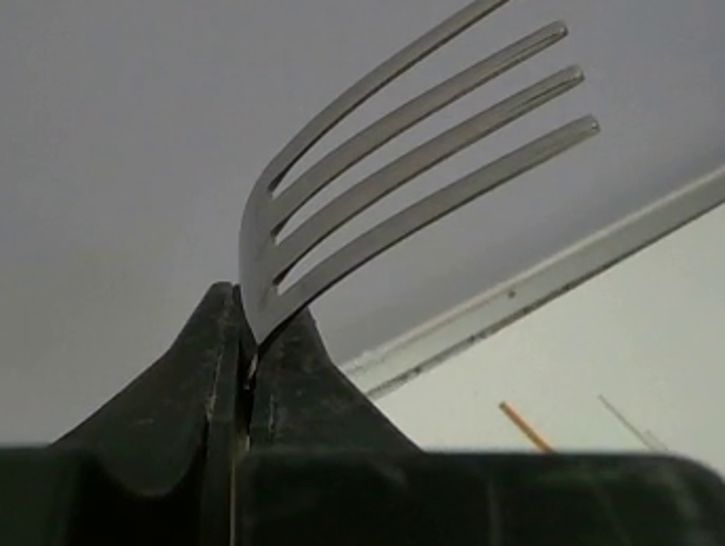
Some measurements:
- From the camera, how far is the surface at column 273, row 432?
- Looks like 83 millimeters.
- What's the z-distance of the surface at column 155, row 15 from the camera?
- Close to 365 millimeters.
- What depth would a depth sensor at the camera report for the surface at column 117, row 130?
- The camera is 398 millimeters from the surface at column 117, row 130.
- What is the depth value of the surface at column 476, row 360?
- I'd estimate 685 millimeters.
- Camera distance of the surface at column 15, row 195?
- It's roughly 390 millimeters from the lens.
